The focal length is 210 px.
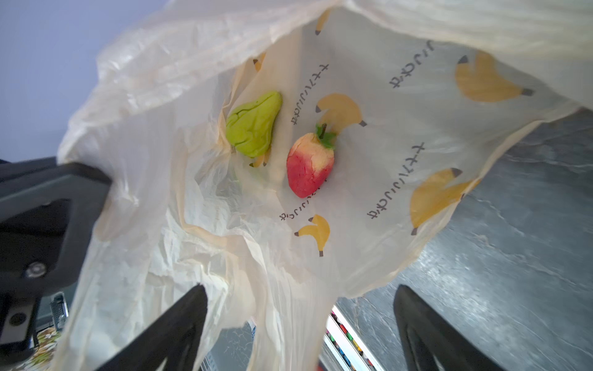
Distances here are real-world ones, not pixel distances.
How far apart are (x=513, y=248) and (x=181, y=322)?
22.3 cm

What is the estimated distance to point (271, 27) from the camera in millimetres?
82

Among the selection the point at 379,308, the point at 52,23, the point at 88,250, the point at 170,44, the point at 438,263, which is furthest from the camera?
the point at 52,23

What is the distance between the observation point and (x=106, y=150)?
9.0 centimetres

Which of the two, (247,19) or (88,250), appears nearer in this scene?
(247,19)

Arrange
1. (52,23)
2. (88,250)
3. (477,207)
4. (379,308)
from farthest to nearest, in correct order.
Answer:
(52,23), (379,308), (477,207), (88,250)

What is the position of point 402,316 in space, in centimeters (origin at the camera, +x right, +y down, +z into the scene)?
(4.4, 5.4, 8.8)

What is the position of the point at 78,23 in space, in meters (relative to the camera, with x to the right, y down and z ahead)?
(-0.386, -0.253, 0.362)

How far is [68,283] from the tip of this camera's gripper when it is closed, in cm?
12.7

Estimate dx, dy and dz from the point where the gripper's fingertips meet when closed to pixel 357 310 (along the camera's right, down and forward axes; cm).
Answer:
(7.2, 10.0, 15.9)

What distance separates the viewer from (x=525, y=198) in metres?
0.152

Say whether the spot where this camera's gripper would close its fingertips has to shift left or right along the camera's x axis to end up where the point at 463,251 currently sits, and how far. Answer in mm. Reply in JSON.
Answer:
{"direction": "right", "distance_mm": 142}

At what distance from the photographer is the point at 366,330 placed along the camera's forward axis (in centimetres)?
24.8

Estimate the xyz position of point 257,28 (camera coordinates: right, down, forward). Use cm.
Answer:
(-1.7, -5.5, 8.1)

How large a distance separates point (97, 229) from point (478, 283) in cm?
26.9

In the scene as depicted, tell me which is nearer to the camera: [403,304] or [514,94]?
[403,304]

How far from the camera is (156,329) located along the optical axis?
0.066 metres

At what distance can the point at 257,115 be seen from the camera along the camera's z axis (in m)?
0.268

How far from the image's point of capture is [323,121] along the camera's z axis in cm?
25.2

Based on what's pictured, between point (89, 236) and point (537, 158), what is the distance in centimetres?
28.0

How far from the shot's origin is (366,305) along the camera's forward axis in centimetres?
24.5

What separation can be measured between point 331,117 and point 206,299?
209 mm

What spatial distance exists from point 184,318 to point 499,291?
0.225 meters

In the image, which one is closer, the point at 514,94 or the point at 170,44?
the point at 170,44

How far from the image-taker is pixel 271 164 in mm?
301

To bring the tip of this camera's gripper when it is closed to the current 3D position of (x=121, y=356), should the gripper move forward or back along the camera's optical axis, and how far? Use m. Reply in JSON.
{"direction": "back", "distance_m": 0.037}

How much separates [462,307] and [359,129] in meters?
0.181
